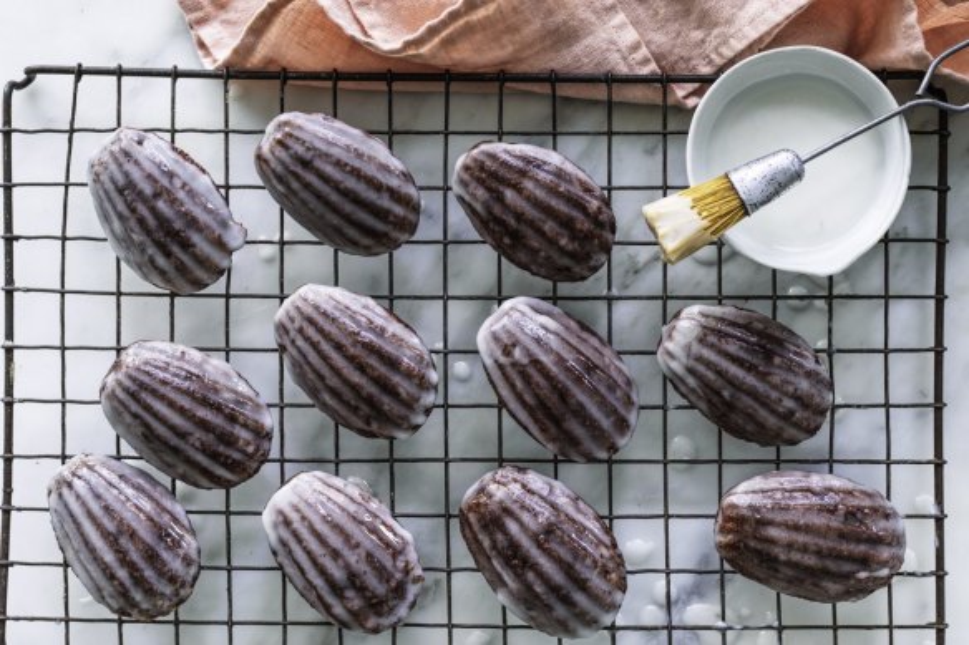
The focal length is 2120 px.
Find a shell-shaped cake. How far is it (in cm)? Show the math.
Location: (810, 534)
Opposite edges: (717, 518), (903, 551)
Size in pixels = √((903 - 717)² + (551 - 518)²) = 189 px
Real size ≈ 7.3 cm
Depth = focal length · real size / size in pixels = 2120 · 7.3 / 189 = 81.9 cm
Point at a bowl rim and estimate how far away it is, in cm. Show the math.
Location: (885, 213)
Opposite edges: (769, 50), (847, 267)
Size in pixels = √((847 - 769)² + (267 - 50)²) = 231 px
Real size ≈ 9.1 cm
Depth = focal length · real size / size in pixels = 2120 · 9.1 / 231 = 83.5 cm
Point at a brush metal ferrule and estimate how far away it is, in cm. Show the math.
Location: (767, 178)
Opposite edges: (737, 193), (800, 160)
Size in pixels = √((800 - 737)² + (193 - 160)²) = 71 px
Real size ≈ 2.7 cm
Depth = focal length · real size / size in pixels = 2120 · 2.7 / 71 = 80.6 cm
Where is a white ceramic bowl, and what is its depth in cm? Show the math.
Location: (800, 126)
Opposite edges: (752, 57), (860, 256)
Size in pixels = √((860 - 752)² + (256 - 57)²) = 226 px
Real size ≈ 9.0 cm
Depth = focal length · real size / size in pixels = 2120 · 9.0 / 226 = 84.4 cm
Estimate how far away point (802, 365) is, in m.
0.831
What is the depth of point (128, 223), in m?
0.828
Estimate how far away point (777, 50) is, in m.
0.829
